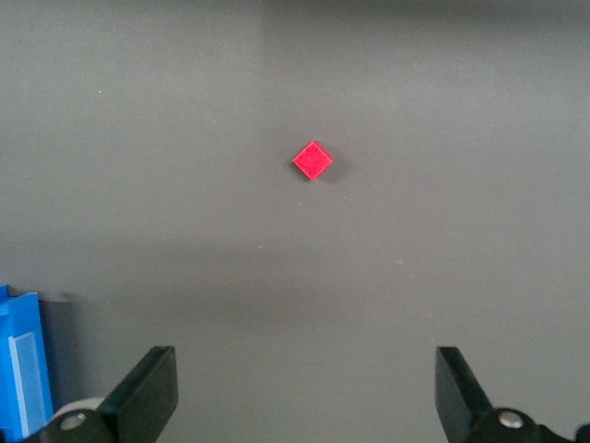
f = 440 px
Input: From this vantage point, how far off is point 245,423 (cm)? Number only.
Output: 66.4
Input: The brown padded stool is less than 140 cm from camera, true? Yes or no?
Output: Brown padded stool not visible.
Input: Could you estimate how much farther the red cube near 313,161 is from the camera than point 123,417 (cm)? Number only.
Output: 44.6
